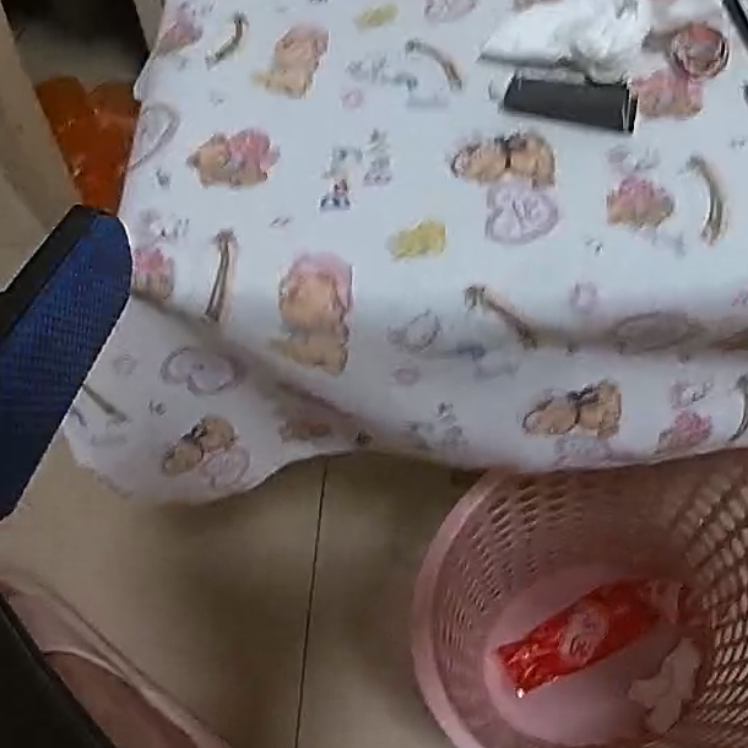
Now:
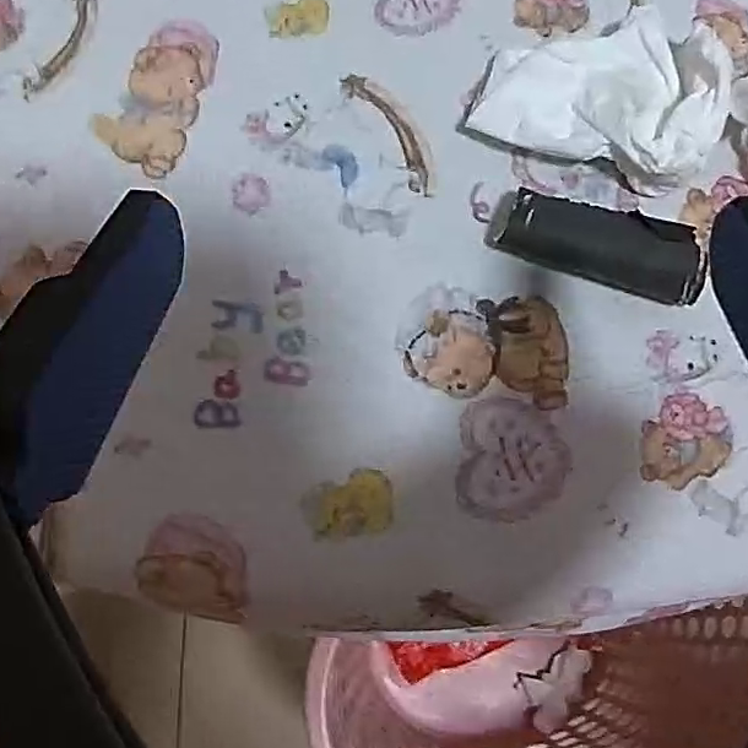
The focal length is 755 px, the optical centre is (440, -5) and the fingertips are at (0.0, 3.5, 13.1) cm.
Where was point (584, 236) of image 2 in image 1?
[555, 94]
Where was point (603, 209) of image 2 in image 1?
[569, 83]
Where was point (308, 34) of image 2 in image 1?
[382, 25]
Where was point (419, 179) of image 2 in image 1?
[456, 85]
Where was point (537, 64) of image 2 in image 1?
[525, 17]
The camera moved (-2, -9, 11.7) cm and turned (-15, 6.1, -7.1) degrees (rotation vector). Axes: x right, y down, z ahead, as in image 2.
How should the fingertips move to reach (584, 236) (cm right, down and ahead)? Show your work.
Same point in image 1: (555, 94)
Lens distortion: small
With the camera's turn undone = (555, 94) rotated by (15, -6.1, 7.1) degrees = (473, -96)
Shift in y = -96 - 236 = -332 px
Pixels from centre = -96 - (-5) = -91 px
Depth = (focal length * move down - pixels from centre * move ahead) / shift = (755 * (-9) - (-91) * 11.7) / (-332) = (-6795 - (-1064.7)) / (-332) = -5730.3 / (-332) = 17.3 cm
Right of the camera ~ 3.5 cm
Down from the camera ~ 5.8 cm
Offset = (right, down, depth) - fingertips = (3.5, 5.8, 17.3) - (0.0, 3.5, 13.1) = (3.5, 2.3, 4.2) cm
Between the fingers? no
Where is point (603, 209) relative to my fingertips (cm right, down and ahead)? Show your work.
Same point in image 1: (569, 83)
Lens distortion: small
With the camera's turn undone = (569, 83) rotated by (15, -6.1, 7.1) degrees = (488, -105)
Shift in y = -105 - 209 = -314 px
Pixels from centre = -105 - (-5) = -100 px
Depth = (focal length * move down - pixels from centre * move ahead) / shift = (755 * (-9) - (-100) * 11.7) / (-314) = (-6795 - (-1170)) / (-314) = -5625 / (-314) = 17.9 cm
Right of the camera ~ 4.0 cm
Down from the camera ~ 5.3 cm
Offset = (right, down, depth) - fingertips = (4.0, 5.3, 17.9) - (0.0, 3.5, 13.1) = (4.0, 1.8, 4.8) cm
Between the fingers? no
